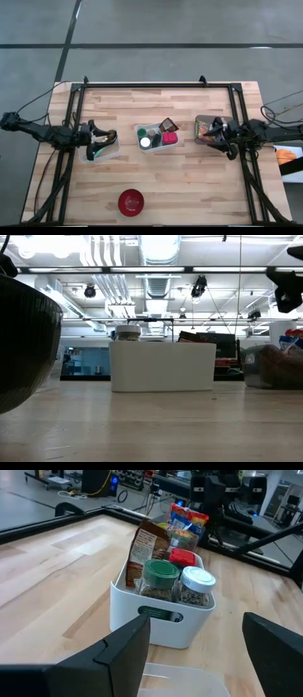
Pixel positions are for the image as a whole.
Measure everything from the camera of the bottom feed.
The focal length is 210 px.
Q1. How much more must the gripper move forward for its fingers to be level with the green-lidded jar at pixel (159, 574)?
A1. 0.126 m ahead.

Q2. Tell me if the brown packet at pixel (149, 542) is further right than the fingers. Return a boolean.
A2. False

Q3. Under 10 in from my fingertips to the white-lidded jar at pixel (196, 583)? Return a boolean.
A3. True

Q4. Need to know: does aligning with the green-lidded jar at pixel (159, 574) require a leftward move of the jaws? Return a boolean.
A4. True

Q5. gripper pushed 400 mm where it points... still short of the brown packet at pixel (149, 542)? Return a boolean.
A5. False

